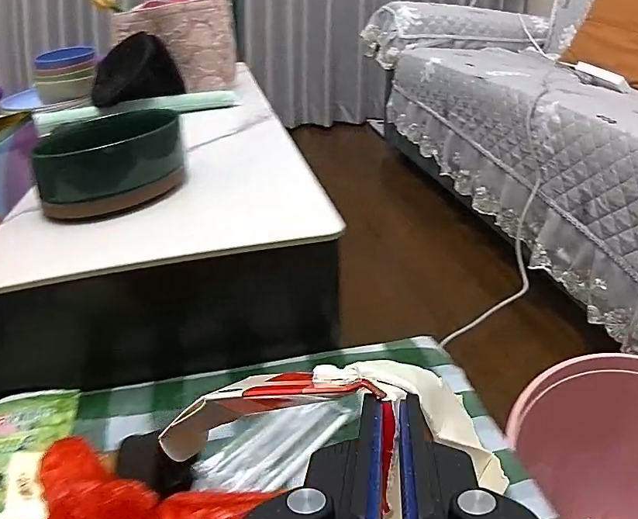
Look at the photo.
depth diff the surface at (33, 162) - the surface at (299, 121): -72.7 in
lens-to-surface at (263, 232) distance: 12.6 in
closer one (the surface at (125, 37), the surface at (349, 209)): The surface at (125, 37)
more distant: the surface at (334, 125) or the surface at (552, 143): The surface at (334, 125)
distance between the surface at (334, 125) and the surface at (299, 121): 6.7 in
